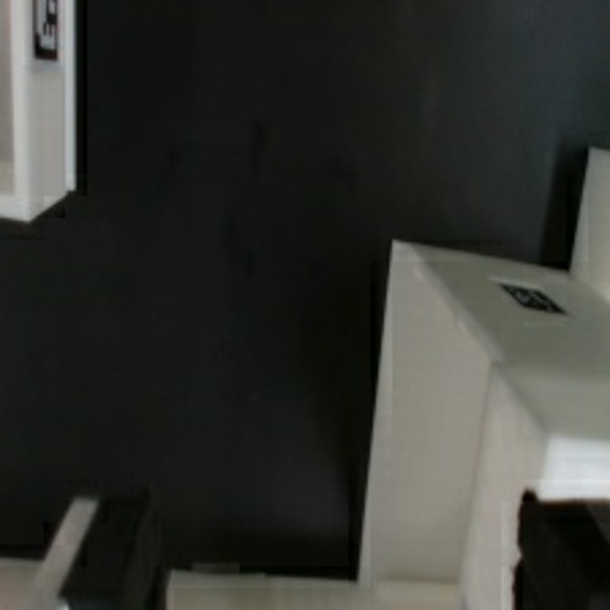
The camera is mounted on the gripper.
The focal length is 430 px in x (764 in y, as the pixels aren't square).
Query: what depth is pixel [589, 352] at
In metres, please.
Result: 0.146
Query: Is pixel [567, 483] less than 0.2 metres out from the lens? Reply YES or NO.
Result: YES.
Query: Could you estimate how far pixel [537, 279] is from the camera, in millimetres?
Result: 209
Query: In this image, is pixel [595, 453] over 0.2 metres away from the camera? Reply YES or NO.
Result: NO.
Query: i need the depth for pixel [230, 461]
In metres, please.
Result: 0.224
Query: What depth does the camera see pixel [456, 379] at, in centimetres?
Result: 23.4
